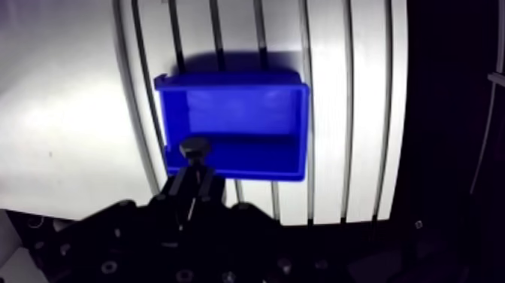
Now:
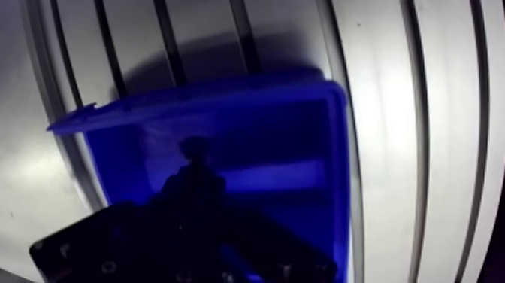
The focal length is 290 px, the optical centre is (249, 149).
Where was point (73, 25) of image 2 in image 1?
[149, 20]
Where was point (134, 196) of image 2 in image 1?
[181, 133]
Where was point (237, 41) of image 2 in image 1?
[257, 50]
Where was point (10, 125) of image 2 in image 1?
[74, 80]
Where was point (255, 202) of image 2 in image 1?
[254, 139]
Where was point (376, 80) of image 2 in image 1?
[327, 81]
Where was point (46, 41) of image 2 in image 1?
[122, 25]
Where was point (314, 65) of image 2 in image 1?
[295, 70]
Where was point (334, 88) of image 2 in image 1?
[305, 87]
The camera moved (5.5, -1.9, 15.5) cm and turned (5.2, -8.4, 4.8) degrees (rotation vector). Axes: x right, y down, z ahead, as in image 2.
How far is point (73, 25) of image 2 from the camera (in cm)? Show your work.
Match in image 1: (149, 20)
Lens distortion: too large to triangulate
Depth by eye ≈ 18.2 cm
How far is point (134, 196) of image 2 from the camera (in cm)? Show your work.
Match in image 1: (181, 133)
Lens distortion: too large to triangulate
Depth by eye ≈ 20.8 cm
